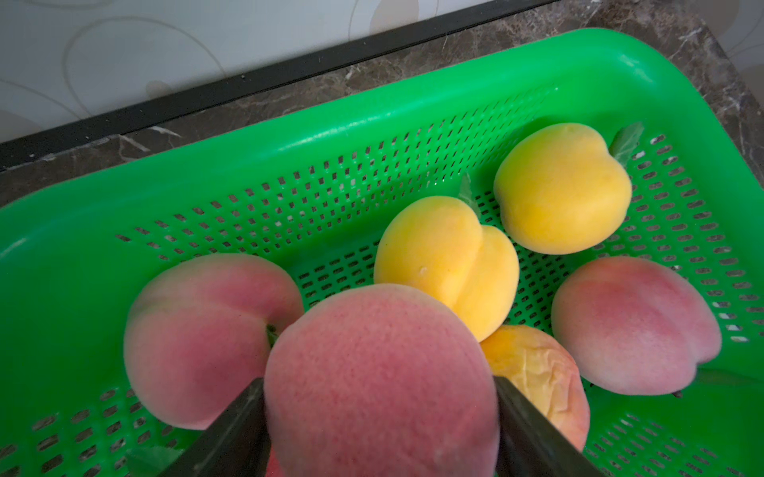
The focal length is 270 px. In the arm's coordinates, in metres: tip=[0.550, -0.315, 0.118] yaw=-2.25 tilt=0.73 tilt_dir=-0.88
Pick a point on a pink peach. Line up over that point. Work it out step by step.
Pink peach: pixel (381, 384)
Where the gripper would land: (379, 388)
Gap right in the image ≈ -0.005 m
Gap up in the image ≈ 0.008 m
Image right, in the arm's axes = (cos(yaw), sin(yaw)) = (cos(-2.25), sin(-2.25)) = (-0.628, -0.778)
Image up, in the arm's axes = (-sin(yaw), cos(yaw)) = (0.778, -0.628)
Move = gap right * image right + gap up * image up = -0.005 * (-0.628, -0.778) + 0.008 * (0.778, -0.628) = (0.009, -0.001) m
Goal = tip + move = (0.550, -0.315) + (0.009, -0.001) = (0.559, -0.316) m
Distance to move = sqrt(0.009^2 + (-0.001)^2) = 0.009 m
Lined up already (within 0.02 m)? 0.009 < 0.02, so yes
